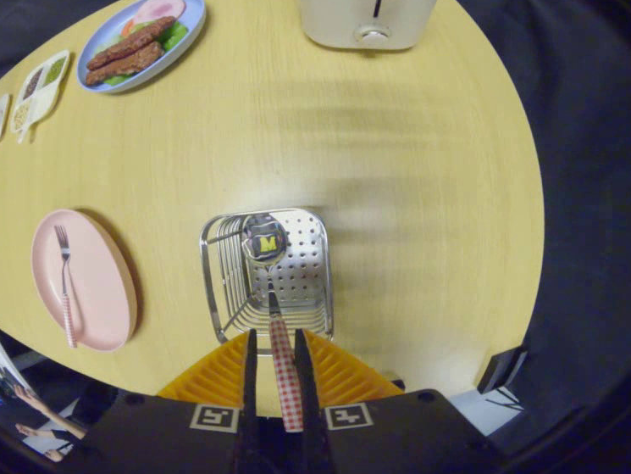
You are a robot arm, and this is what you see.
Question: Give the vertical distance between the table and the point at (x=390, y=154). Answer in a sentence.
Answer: Relative to the table, the height of the point at (x=390, y=154) is 0.0 centimeters.

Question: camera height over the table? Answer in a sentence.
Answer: The camera is 25.8 centimeters above the table.

